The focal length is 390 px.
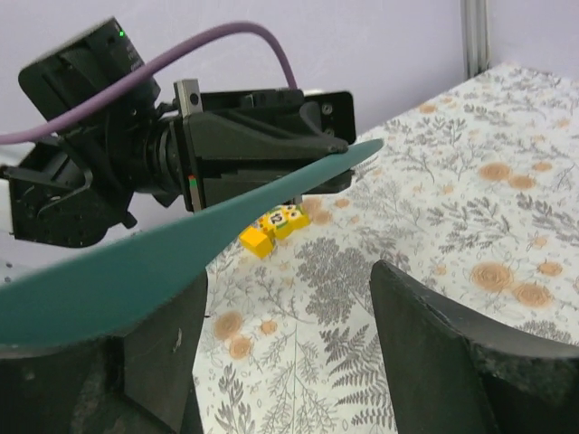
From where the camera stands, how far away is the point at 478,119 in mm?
631

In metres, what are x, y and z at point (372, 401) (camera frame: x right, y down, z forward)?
(0.075, 0.168, 0.353)

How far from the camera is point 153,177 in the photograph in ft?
0.855

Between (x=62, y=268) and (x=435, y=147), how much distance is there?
615 millimetres

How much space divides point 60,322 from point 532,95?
744 mm

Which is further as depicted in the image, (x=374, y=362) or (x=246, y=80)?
(x=246, y=80)

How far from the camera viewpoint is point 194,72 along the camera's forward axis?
0.612 metres

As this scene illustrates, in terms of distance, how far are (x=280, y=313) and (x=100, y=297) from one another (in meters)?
0.403

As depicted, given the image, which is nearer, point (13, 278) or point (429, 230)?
point (13, 278)

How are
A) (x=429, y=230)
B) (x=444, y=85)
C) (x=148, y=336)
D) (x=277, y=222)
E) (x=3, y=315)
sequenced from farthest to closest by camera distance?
(x=444, y=85)
(x=277, y=222)
(x=429, y=230)
(x=148, y=336)
(x=3, y=315)

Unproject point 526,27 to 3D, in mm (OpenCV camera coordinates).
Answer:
(401, -322, 660)

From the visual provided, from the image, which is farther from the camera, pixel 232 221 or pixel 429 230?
pixel 429 230

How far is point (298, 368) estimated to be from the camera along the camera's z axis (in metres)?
0.402

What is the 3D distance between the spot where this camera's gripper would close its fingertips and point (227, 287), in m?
0.395

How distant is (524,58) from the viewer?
0.694 meters

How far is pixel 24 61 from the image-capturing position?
1.728 feet

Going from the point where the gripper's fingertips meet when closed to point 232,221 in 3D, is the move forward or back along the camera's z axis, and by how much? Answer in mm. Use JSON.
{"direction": "back", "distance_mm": 45}

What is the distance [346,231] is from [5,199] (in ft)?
1.262

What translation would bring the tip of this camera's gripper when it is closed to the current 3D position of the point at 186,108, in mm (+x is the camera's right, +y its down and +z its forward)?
(-51, -75, 49)

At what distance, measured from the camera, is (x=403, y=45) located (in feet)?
2.348

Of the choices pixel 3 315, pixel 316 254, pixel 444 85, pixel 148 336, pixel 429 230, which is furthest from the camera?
pixel 444 85

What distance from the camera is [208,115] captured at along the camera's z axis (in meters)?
0.186

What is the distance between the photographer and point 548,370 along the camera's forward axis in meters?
0.046

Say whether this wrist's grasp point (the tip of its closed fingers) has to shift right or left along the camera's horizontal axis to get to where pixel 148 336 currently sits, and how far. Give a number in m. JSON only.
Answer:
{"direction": "left", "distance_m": 0.032}

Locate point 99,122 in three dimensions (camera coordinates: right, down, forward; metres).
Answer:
(-0.120, -0.060, 0.247)

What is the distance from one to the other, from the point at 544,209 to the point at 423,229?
13.6 centimetres

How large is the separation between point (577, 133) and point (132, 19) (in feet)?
2.083
